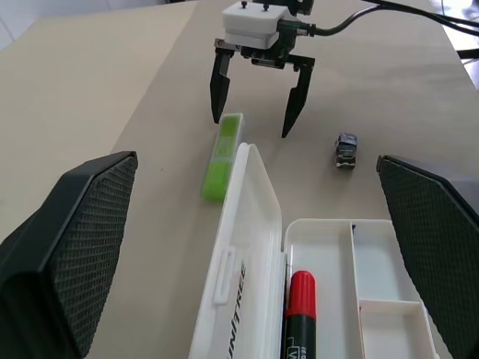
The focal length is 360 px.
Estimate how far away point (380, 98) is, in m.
0.352
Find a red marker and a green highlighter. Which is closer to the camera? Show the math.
Red marker: pixel (300, 317), depth ≈ 20.2 cm
Green highlighter: pixel (228, 140), depth ≈ 32.6 cm
Depths: 20.2 < 32.6
Answer: red marker
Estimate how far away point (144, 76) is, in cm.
48.3
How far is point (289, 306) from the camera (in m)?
0.212
